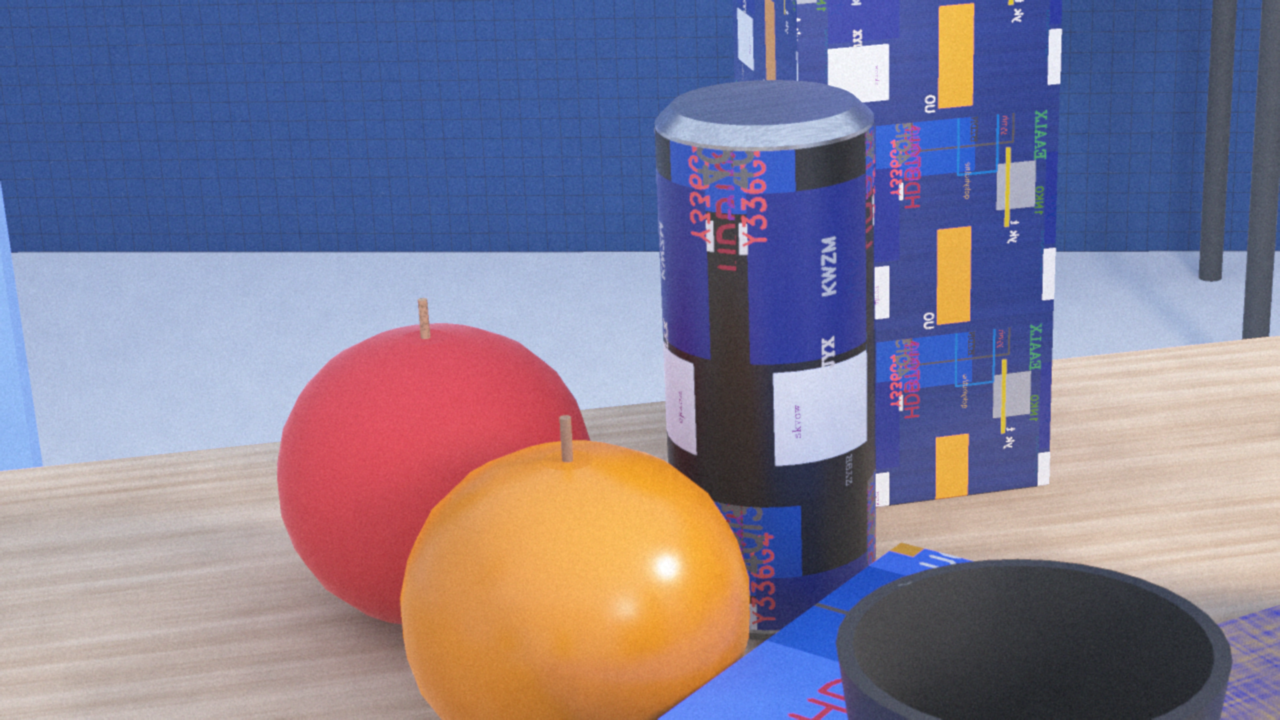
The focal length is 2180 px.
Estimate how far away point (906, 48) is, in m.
0.577
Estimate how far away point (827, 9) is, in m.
0.569
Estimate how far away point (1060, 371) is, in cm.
71.8
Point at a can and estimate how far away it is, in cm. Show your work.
Location: (773, 327)
Edges: (664, 360), (874, 359)
Size in the image = sqrt((874 - 664)^2 + (360 - 359)^2) = 210 px
True size ≈ 5.2 cm
Depth = focal length * true size / size in the image = 2180 * 5.2 / 210 = 54.0 cm
